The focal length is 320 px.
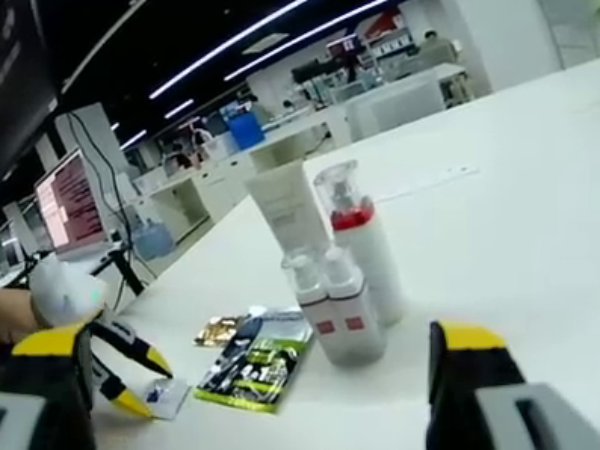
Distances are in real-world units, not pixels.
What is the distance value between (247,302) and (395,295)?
24.5cm

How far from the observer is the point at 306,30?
465.1 centimetres

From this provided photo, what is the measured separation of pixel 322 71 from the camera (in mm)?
4788

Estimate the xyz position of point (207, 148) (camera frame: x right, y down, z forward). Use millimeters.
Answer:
(-928, -768, 3046)

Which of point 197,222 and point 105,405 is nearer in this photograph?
point 105,405

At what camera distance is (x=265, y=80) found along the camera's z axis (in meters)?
5.056

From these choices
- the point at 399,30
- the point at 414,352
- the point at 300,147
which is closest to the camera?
the point at 414,352

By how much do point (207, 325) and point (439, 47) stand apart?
409.4 centimetres

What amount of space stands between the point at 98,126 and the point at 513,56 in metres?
5.310

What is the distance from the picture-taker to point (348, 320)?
0.257 meters

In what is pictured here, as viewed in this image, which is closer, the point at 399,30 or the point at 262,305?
the point at 262,305

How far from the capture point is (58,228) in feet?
2.246

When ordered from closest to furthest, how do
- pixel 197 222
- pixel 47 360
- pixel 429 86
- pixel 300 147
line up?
pixel 47 360, pixel 429 86, pixel 300 147, pixel 197 222

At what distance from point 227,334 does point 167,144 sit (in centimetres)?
520.0

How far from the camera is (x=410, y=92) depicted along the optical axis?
3.621 feet

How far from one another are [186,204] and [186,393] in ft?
13.093

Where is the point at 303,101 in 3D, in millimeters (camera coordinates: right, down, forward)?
(83, -2078, 5098)

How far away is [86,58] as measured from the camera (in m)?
2.711

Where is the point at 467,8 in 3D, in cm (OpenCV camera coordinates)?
(140.5, -162.0, 180.5)

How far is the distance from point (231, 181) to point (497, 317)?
2.838m

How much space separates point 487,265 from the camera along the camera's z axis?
30.5cm

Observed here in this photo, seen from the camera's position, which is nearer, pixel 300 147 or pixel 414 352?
pixel 414 352

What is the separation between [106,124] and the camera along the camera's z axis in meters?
4.074
